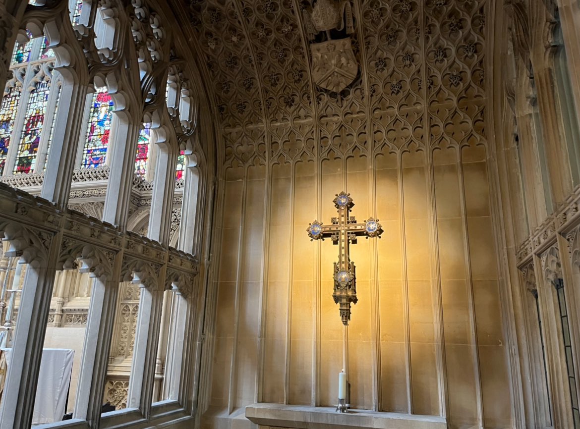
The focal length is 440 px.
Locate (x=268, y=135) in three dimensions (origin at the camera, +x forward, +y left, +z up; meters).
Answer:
(7.35, 0.36, 1.31)

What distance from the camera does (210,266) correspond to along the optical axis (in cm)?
696

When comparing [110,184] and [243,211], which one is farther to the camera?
[243,211]

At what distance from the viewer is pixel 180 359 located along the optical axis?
20.6 ft

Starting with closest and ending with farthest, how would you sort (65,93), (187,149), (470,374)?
(65,93) → (470,374) → (187,149)

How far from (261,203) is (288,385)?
2.79 m

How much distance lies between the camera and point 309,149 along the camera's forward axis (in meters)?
7.20

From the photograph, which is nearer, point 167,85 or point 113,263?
point 113,263

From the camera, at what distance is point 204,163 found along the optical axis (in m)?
7.20

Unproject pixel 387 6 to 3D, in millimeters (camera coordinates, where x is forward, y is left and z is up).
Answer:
(6199, -1376, 2922)

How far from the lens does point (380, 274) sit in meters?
6.30

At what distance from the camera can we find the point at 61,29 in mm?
4488

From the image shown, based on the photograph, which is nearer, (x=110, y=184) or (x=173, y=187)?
(x=110, y=184)

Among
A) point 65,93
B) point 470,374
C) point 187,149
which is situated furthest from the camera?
point 187,149

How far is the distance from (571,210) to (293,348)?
4.14 meters

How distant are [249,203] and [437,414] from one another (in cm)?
407

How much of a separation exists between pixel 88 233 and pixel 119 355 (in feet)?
20.0

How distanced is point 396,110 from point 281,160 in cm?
198

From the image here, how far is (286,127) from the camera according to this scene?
24.1ft

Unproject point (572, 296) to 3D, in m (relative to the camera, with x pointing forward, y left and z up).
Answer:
(3.55, -2.27, -0.66)

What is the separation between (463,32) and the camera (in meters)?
6.18

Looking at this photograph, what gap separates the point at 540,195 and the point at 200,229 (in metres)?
4.67

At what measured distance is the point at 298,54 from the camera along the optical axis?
6.85 meters
